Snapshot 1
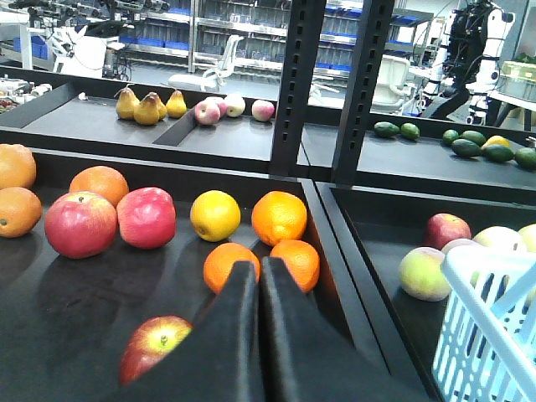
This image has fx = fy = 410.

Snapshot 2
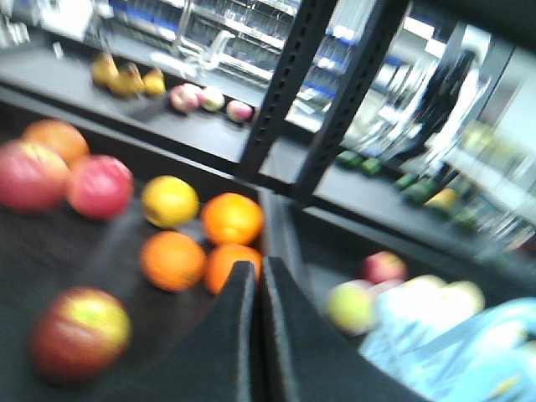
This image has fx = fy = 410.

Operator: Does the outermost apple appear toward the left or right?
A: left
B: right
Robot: A: left
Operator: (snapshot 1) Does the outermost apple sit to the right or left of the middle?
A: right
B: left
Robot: B: left
